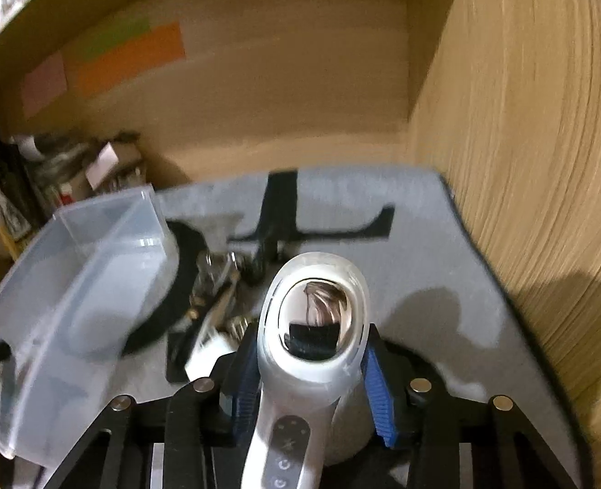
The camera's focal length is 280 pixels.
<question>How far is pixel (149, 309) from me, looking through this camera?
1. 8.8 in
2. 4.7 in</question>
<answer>1</answer>
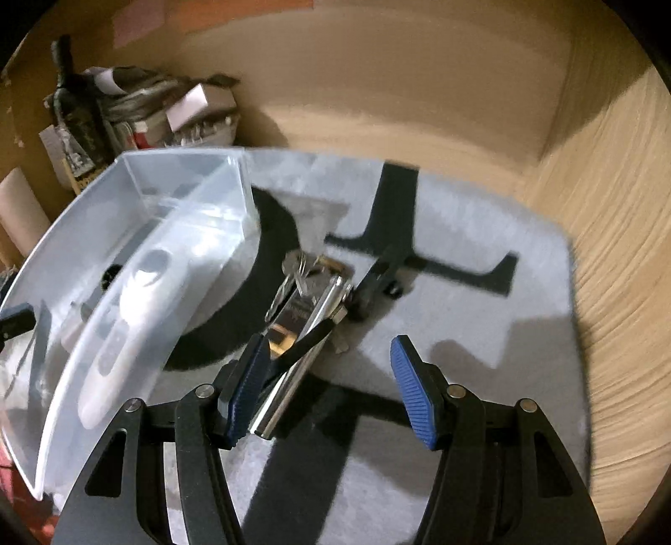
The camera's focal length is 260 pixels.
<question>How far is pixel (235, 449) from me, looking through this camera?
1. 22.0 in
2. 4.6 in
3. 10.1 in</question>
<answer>2</answer>
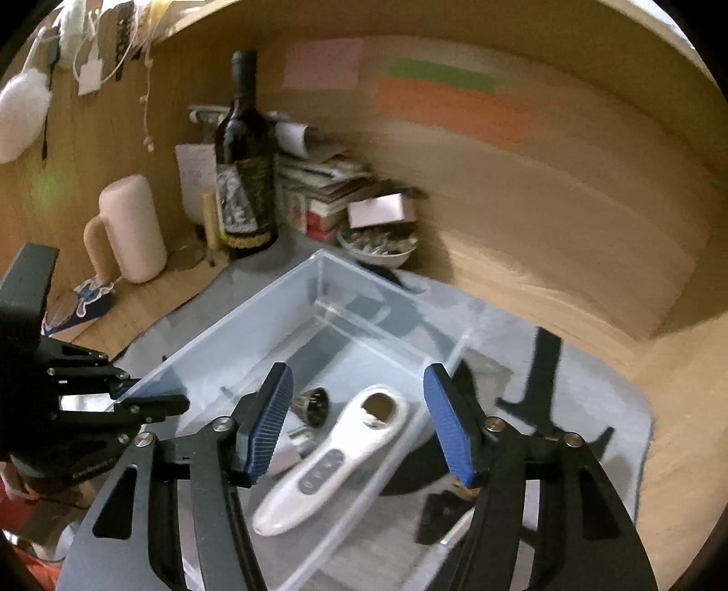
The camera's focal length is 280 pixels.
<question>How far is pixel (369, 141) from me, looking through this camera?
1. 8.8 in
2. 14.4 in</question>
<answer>2</answer>
